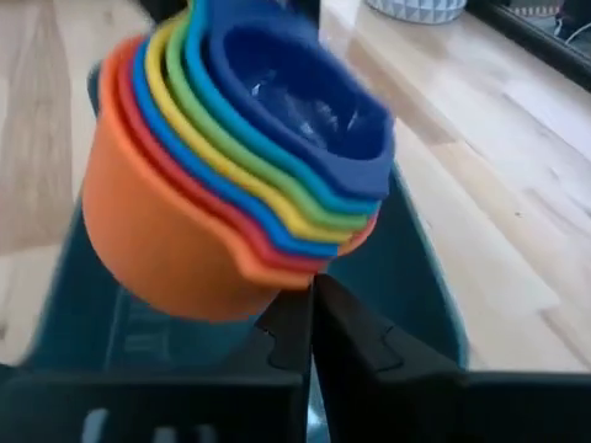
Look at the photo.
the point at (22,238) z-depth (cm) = 22.7
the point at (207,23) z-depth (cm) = 9.5
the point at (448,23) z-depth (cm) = 52.3
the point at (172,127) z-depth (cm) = 8.3
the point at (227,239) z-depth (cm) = 8.6
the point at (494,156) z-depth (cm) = 33.7
